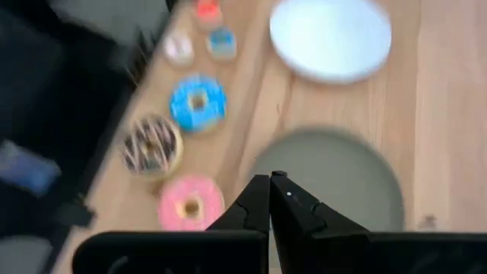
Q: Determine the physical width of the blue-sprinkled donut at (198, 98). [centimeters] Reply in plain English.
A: In reality, the blue-sprinkled donut at (198, 98) is 7.7 cm wide.
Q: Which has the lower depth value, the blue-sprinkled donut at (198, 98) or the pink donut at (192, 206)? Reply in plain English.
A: The blue-sprinkled donut at (198, 98) and the pink donut at (192, 206) differ in depth, and the closer of them is the pink donut.
